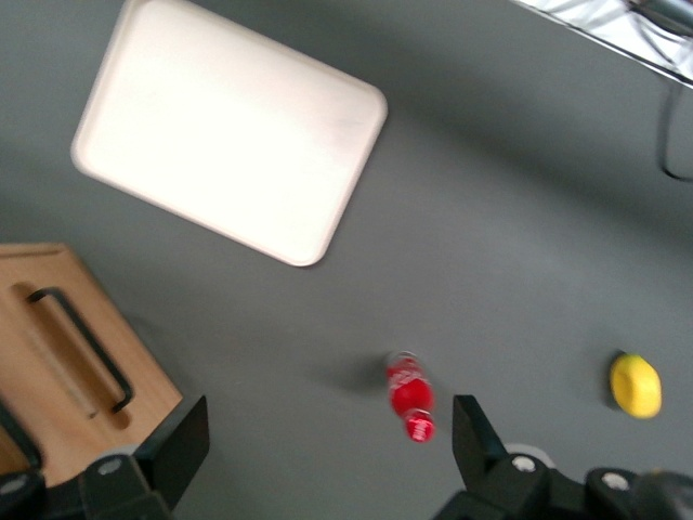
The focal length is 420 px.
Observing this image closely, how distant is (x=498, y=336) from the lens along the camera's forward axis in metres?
0.606

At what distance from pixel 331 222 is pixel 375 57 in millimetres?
234

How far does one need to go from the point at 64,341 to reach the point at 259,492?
1.173ft

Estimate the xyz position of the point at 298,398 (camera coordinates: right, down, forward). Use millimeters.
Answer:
(-79, 205, 619)

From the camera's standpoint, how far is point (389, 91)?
0.576 m

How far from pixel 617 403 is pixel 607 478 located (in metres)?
0.646

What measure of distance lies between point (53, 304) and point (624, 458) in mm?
819

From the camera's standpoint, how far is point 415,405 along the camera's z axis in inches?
18.25

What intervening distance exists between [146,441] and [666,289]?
0.704 m

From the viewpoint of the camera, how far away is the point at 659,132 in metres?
0.577

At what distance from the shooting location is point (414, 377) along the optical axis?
1.675 feet

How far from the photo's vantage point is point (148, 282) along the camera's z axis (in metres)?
0.605

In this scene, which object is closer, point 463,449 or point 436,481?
point 463,449

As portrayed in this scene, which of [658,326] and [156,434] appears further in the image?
[658,326]

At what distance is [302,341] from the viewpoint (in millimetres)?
611

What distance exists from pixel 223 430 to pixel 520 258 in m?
0.506

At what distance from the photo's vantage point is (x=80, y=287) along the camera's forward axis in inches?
22.45

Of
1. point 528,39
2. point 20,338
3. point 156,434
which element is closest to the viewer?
point 156,434

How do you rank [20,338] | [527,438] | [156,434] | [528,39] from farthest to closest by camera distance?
[527,438] > [528,39] > [20,338] > [156,434]

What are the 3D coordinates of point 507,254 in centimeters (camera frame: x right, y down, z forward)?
(22.2, -0.9, 59.5)

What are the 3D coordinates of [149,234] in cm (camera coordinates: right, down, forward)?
(-29.1, -3.7, 59.9)

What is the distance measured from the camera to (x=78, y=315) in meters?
0.488
